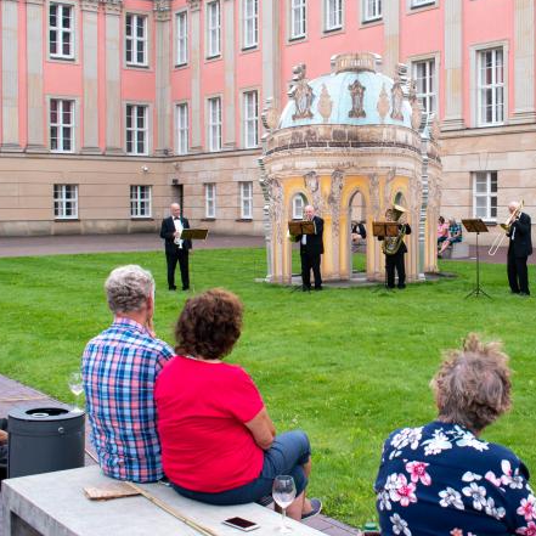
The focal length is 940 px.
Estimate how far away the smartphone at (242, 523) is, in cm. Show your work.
Edge pixels: (226, 519), (256, 529)
Actual span across the view ≈ 15.8 cm
Span in pixels = √((256 − 226)² + (529 − 519)²) = 32 px
Depth = focal length × actual span ÷ span in pixels = 940 × 15.8 ÷ 32 = 464.1 cm
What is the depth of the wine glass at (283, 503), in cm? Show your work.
Edge pixels: (285, 475), (285, 535)
Actual span across the view ≈ 29.3 cm
Span in pixels = 535 − 475 = 60 px
Depth = focal length × actual span ÷ span in pixels = 940 × 29.3 ÷ 60 = 459.0 cm
